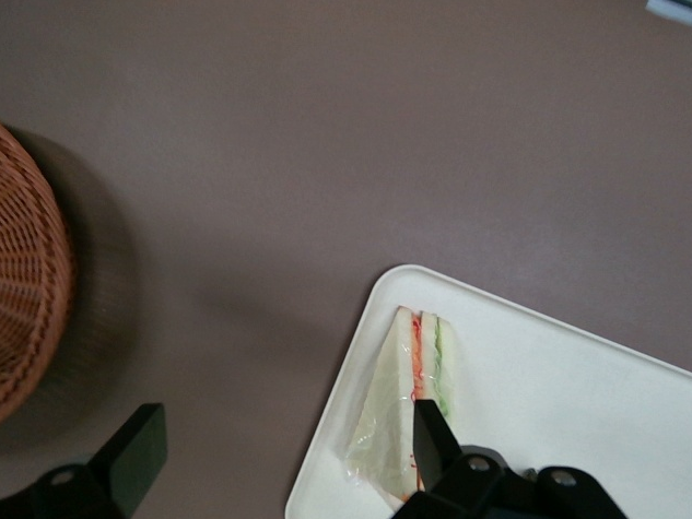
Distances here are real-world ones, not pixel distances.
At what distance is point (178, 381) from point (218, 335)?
0.055 metres

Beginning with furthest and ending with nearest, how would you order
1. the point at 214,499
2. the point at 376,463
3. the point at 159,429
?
the point at 214,499
the point at 376,463
the point at 159,429

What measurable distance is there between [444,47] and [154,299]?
1.096 feet

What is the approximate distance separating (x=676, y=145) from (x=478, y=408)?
0.911ft

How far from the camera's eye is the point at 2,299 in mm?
372

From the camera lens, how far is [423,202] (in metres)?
0.364

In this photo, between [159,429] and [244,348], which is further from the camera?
[244,348]

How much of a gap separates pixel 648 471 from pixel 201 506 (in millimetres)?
392

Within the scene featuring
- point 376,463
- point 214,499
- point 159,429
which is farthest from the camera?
point 214,499

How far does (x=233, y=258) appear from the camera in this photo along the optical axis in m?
0.372

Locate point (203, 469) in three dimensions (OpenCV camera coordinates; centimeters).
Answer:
(-12.7, 18.8, 37.5)

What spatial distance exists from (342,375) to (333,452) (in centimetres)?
6.9

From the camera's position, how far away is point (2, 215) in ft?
1.214

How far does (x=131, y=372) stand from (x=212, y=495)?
132mm

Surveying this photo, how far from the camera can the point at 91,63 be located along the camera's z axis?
0.375 meters

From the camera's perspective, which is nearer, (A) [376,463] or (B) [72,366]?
(A) [376,463]

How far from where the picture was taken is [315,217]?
1.209 feet

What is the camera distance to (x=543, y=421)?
36.1 centimetres

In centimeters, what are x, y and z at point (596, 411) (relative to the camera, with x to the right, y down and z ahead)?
(21.6, 13.1, 35.9)

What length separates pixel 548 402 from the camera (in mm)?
361

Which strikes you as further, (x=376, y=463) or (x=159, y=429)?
(x=376, y=463)

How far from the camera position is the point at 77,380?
378 mm

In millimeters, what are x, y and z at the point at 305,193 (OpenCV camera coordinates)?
(-35, -57, 369)
